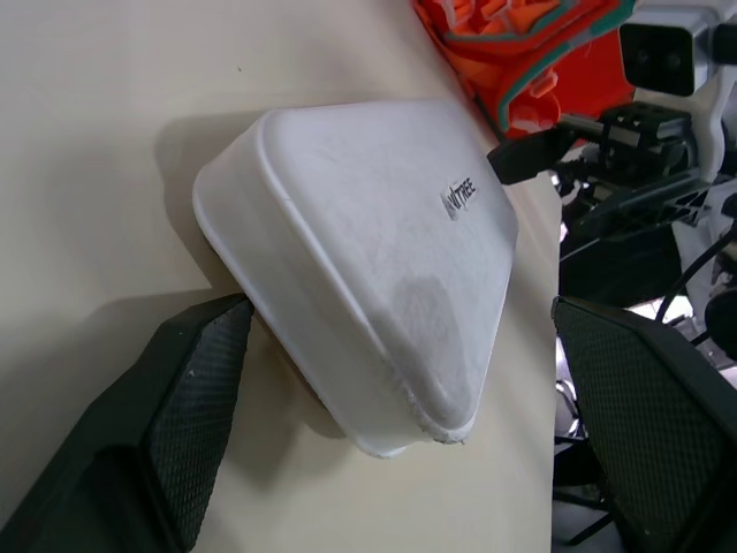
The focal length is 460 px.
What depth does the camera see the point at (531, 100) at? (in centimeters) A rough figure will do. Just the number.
35
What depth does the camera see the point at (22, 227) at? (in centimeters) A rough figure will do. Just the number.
7
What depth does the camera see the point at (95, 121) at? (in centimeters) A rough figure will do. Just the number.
9
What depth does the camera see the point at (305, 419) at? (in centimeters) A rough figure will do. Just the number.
11
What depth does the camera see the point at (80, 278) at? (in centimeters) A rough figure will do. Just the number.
8
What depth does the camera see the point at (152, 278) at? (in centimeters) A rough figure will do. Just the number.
9
